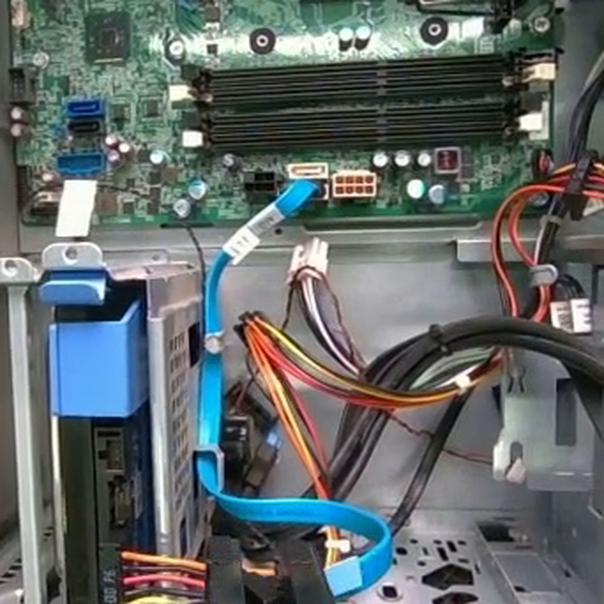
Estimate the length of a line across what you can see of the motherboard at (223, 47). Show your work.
Physical size ~ 24.3 cm
Endpoints: (13, 47), (551, 47)
Apparent size = 551 - 13 = 538 px
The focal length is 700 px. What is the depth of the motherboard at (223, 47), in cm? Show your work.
Distance from the camera = focal length * physical size / apparent size = 700 * 24.3 / 538 = 31.6 cm
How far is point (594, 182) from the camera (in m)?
0.27
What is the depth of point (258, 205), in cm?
32.1
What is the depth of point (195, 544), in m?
0.25
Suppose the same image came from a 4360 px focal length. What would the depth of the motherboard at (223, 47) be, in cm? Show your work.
Distance from the camera = focal length * physical size / apparent size = 4360 * 24.3 / 538 = 196.9 cm
